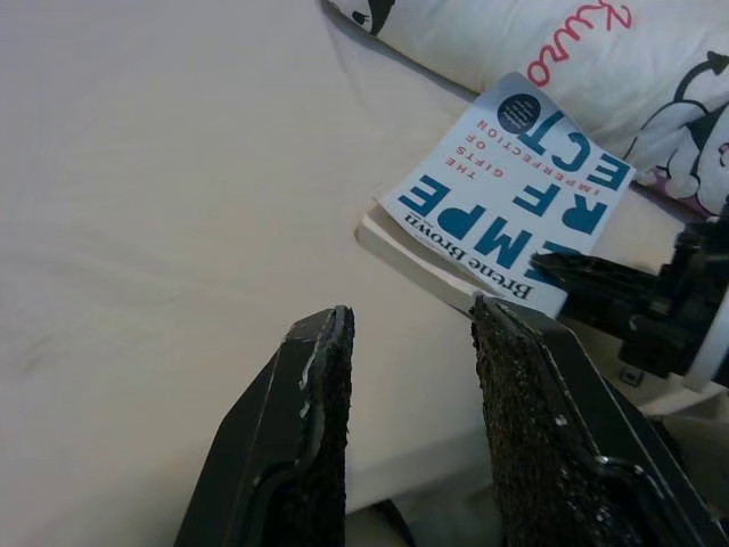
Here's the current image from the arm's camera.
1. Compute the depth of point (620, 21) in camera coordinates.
Point (620, 21) sits about 14.2 inches away.
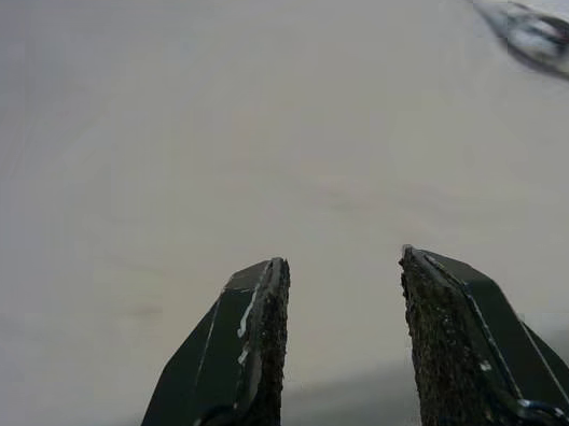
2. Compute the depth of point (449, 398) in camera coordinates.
Point (449, 398) sits about 2.9 inches away.
